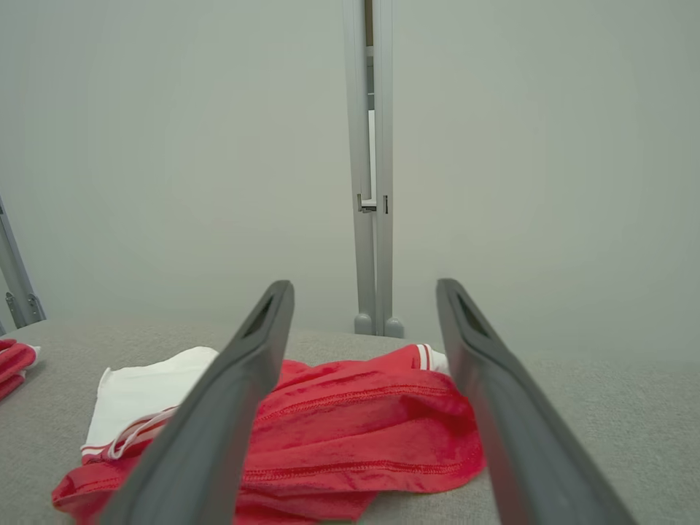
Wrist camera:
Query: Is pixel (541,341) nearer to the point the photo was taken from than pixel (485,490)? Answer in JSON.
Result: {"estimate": false}
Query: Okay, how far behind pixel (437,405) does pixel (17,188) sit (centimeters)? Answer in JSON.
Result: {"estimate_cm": 65.1}
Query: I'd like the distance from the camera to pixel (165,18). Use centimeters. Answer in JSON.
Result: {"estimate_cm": 68.2}
